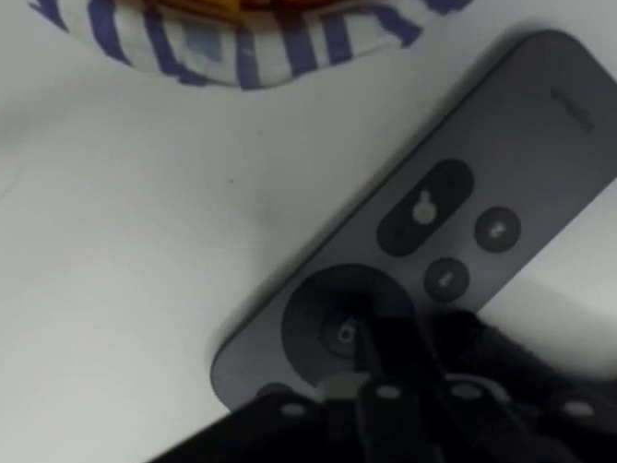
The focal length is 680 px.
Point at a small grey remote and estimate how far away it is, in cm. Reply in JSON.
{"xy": [551, 110], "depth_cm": 18.7}
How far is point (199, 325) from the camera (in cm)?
20.3
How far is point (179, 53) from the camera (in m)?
0.154
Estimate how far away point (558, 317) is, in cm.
20.3
